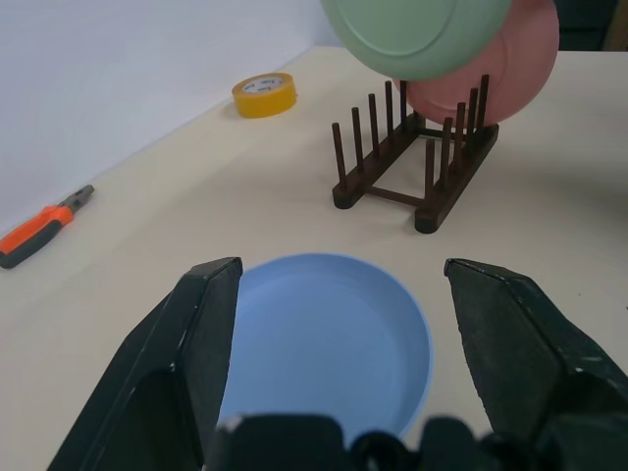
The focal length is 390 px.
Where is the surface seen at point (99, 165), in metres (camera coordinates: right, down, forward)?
(-0.322, -0.112, 0.581)

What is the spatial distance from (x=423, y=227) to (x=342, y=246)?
7.8 cm

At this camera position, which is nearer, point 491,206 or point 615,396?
point 615,396

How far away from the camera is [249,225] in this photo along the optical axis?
0.418 m

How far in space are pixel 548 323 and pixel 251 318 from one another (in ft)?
0.887

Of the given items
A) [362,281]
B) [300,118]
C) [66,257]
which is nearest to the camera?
[362,281]

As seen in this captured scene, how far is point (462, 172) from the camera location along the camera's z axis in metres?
0.402

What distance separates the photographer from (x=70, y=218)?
0.486 m

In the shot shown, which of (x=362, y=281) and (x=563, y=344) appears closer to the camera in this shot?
(x=563, y=344)

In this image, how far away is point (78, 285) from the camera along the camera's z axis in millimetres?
393

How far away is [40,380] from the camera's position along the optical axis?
311 mm

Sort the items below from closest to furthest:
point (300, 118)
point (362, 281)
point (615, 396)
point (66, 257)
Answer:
1. point (615, 396)
2. point (362, 281)
3. point (66, 257)
4. point (300, 118)

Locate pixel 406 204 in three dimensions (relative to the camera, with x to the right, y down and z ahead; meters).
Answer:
(0.098, -0.036, 0.404)

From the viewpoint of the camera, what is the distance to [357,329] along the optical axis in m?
0.293

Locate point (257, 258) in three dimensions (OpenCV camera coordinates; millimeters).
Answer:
(-53, 19, 376)

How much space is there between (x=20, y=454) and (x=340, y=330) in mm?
238

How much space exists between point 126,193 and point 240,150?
16.7 centimetres

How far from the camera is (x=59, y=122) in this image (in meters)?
0.527

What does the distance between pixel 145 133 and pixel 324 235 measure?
1.336ft

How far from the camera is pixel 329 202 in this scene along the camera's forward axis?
42.7 centimetres

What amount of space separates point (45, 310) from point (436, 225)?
38.3 cm

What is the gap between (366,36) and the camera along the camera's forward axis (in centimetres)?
33.8

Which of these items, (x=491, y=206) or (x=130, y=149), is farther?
(x=130, y=149)
